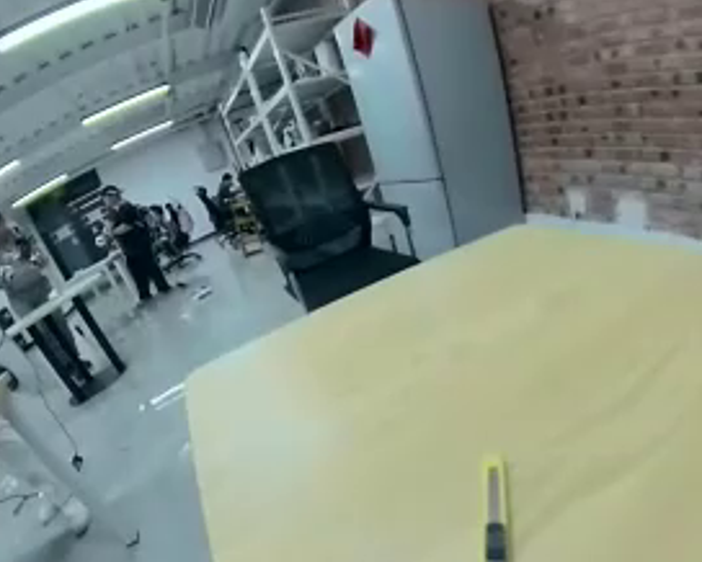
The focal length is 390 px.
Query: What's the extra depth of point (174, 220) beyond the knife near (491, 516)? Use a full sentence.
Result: Seen from the camera, point (174, 220) lies further off than the knife near (491, 516) by about 200.6 inches.
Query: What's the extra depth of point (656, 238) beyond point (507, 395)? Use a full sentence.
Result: Seen from the camera, point (656, 238) lies further off than point (507, 395) by about 43.9 inches.
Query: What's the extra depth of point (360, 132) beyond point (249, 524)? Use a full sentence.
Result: Seen from the camera, point (360, 132) lies further off than point (249, 524) by about 105.4 inches.
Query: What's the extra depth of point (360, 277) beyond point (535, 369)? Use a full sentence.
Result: Seen from the camera, point (360, 277) lies further off than point (535, 369) by about 49.4 inches.
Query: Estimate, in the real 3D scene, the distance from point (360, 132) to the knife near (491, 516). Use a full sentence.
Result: The vector from point (360, 132) to the knife near (491, 516) has a length of 117.3 inches.
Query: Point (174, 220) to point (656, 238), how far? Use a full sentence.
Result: The vector from point (174, 220) to point (656, 238) has a length of 210.1 inches.
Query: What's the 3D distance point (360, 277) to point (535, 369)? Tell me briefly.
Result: Point (360, 277) and point (535, 369) are 49.7 inches apart.
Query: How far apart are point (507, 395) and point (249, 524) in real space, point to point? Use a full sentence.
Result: The vector from point (507, 395) to point (249, 524) has a length of 7.8 inches.
